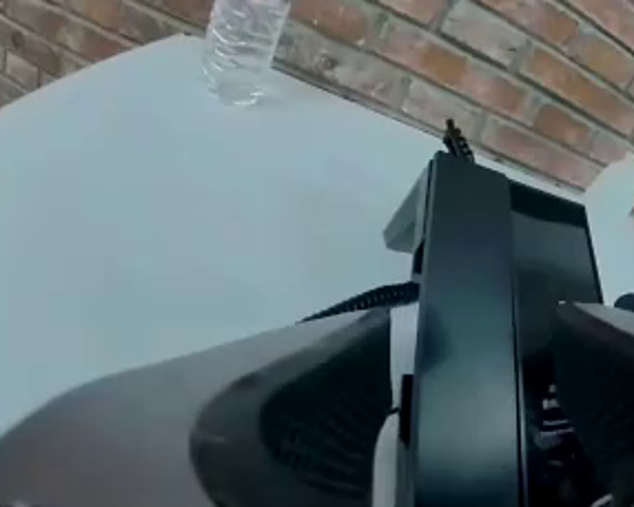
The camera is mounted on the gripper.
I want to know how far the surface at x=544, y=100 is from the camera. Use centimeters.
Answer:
About 34.8 cm from the camera.
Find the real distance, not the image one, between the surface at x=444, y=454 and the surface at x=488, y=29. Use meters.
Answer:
That's roughly 0.425 m.
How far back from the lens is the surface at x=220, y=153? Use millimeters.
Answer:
Its depth is about 289 mm.
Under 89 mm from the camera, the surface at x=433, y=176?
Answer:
No
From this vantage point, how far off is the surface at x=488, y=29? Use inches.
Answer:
Its depth is about 12.2 in.
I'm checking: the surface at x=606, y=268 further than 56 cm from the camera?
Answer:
No
